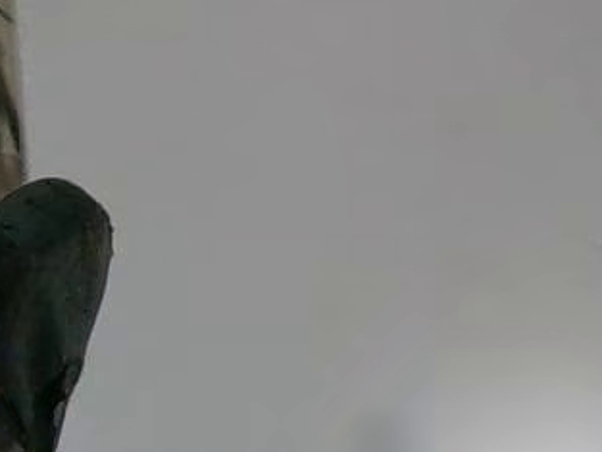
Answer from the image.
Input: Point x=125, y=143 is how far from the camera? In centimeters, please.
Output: 36.6 centimeters
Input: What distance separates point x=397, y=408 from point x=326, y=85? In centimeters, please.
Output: 21.3 centimeters
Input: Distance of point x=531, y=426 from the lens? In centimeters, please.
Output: 22.8 centimeters
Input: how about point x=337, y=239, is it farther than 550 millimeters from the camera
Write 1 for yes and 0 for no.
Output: 0
